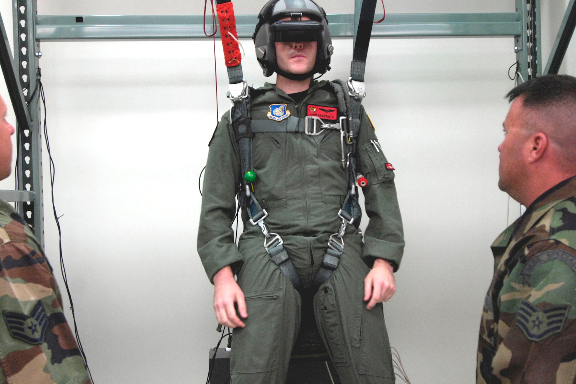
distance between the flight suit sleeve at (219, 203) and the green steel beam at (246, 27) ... 2.9 feet
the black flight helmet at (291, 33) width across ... 0.9 feet
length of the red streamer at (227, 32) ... 0.7 feet
